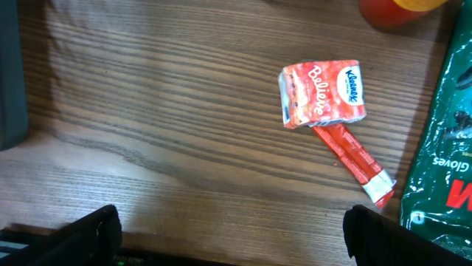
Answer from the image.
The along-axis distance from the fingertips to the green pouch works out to 12.0 centimetres.
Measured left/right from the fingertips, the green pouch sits 20.8 centimetres to the right.
